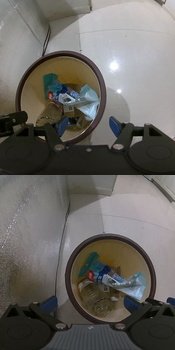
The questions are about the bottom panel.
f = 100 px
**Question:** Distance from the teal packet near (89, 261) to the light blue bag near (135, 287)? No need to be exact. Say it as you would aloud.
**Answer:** seventeen centimetres

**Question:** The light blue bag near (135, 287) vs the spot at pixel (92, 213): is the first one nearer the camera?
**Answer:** yes

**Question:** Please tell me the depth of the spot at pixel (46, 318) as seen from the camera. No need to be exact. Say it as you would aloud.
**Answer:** six centimetres

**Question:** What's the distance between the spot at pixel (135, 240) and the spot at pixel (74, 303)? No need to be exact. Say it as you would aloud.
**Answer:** fifty-seven centimetres

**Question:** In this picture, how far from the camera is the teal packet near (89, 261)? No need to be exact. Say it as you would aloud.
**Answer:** thirty-three centimetres

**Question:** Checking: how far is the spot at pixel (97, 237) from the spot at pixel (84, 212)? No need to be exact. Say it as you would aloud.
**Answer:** forty-nine centimetres

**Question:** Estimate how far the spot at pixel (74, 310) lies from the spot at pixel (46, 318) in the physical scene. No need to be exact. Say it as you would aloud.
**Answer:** forty-one centimetres

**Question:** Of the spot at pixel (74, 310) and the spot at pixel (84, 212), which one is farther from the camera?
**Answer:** the spot at pixel (84, 212)

